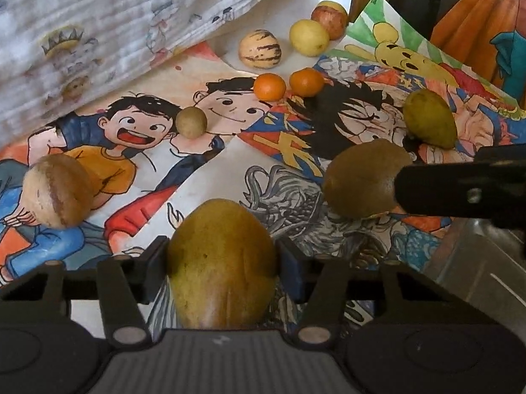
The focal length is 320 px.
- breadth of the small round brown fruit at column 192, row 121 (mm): 27
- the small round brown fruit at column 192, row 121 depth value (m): 0.260
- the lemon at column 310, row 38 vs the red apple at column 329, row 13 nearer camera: lemon
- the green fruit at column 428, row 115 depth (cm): 26.1
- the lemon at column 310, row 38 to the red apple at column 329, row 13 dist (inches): 4.9
